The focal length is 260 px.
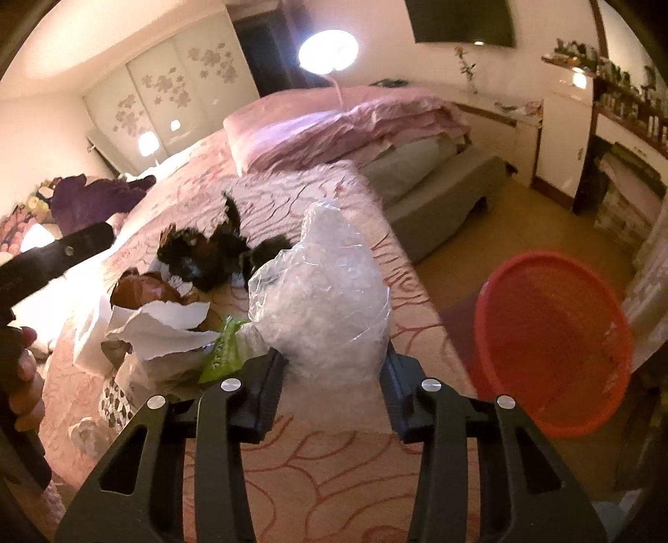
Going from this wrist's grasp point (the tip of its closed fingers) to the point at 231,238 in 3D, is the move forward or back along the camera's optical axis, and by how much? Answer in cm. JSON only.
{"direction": "forward", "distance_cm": 8.4}

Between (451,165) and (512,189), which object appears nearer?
(451,165)

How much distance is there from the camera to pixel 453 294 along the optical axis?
0.832m

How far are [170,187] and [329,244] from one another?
1.333 metres

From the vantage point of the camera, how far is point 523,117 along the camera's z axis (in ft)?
2.831

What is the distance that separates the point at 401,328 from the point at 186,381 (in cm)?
15.7

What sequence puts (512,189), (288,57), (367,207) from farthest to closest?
(288,57) → (512,189) → (367,207)

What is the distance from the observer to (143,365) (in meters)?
0.120

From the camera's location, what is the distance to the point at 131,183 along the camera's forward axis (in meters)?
1.252

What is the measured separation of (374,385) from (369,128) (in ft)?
2.521

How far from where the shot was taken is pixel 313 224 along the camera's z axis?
0.115 m

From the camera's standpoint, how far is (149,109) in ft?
7.158

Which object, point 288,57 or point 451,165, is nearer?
point 451,165

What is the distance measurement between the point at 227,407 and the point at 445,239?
1036 mm

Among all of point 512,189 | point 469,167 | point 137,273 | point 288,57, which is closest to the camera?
point 137,273

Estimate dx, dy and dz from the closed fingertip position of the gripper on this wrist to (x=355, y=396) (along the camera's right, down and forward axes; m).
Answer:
(0.009, 0.013, -0.033)

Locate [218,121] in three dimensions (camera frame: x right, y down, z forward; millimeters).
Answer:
(-1541, -2082, 2803)

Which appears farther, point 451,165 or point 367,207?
point 451,165

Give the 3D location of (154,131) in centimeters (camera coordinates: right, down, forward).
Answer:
(-235.5, -190.7, 241.2)

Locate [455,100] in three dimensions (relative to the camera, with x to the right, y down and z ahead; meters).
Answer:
(0.807, -1.133, 1.249)

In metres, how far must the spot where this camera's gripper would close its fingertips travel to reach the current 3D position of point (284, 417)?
0.065

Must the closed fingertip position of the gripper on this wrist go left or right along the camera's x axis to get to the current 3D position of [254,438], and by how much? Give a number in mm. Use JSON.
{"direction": "left", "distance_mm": 23}

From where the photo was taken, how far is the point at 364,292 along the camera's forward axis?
0.098m

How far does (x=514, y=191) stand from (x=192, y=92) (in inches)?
143.13

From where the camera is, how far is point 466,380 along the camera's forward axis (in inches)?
5.28

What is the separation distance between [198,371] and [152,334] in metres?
0.047

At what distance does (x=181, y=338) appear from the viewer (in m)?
0.129
